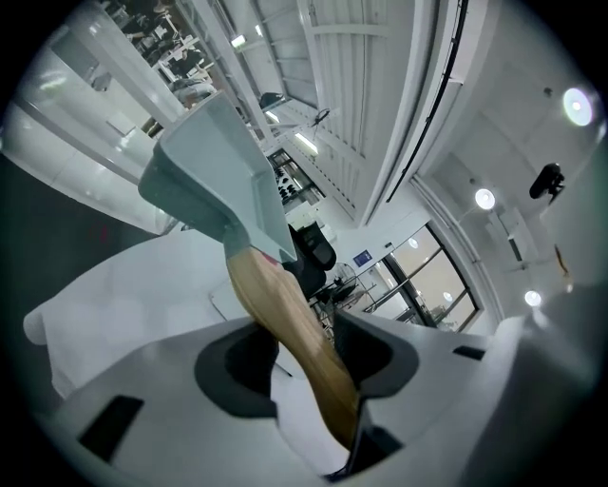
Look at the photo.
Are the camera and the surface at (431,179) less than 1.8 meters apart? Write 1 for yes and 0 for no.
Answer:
0
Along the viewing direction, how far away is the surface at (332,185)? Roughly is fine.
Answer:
Close to 4.2 meters.
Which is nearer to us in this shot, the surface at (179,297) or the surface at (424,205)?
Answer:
the surface at (179,297)
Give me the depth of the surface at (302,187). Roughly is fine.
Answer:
The depth is 4.8 meters.
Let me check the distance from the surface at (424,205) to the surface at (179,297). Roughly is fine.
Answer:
5.3 meters or so.
